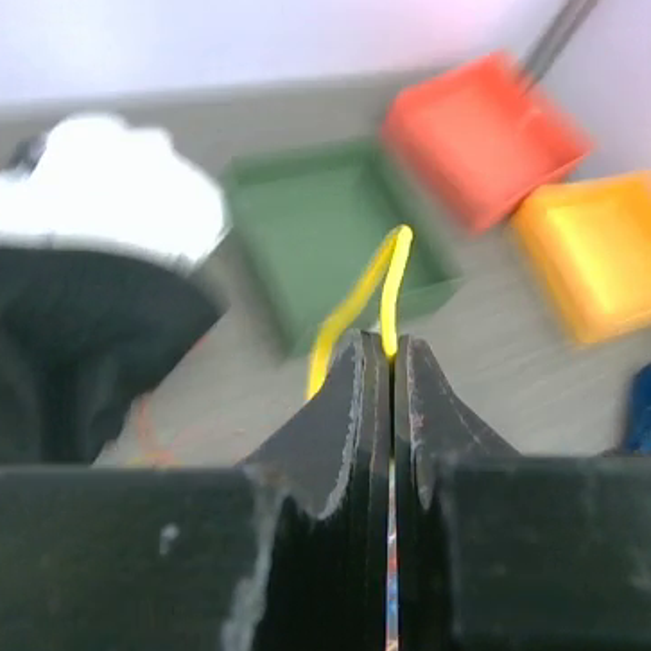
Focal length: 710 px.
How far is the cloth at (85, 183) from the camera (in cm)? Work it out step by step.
Actual span: about 19.7 cm
Edges: (0, 172), (224, 203)
Span in the image = sqrt((224 - 0)^2 + (203 - 172)^2) = 226 px
Distance from the camera = focal length * actual span / span in the image = 710 * 19.7 / 226 = 61.9 cm
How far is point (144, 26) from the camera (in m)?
0.682
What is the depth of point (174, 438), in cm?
58.4
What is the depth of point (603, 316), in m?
0.834
